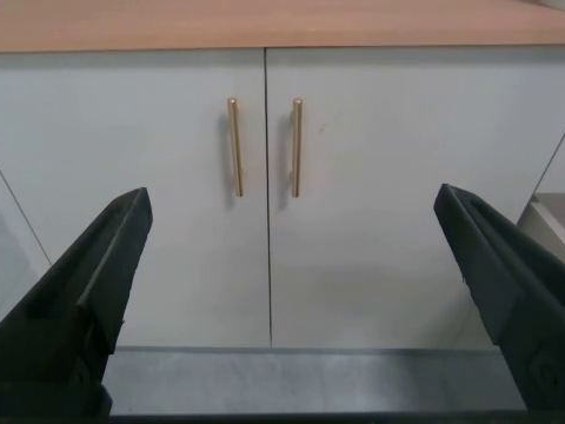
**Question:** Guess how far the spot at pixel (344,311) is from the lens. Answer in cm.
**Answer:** 77.2 cm.

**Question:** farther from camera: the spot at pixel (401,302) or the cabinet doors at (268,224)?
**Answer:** The spot at pixel (401,302).

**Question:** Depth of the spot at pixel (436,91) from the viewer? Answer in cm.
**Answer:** 47.9 cm.

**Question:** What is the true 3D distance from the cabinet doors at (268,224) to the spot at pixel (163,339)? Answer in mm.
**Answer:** 407 mm.

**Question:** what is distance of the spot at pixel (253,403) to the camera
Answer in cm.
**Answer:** 85.5 cm.

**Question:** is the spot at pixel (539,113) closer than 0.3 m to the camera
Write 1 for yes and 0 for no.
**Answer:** 0

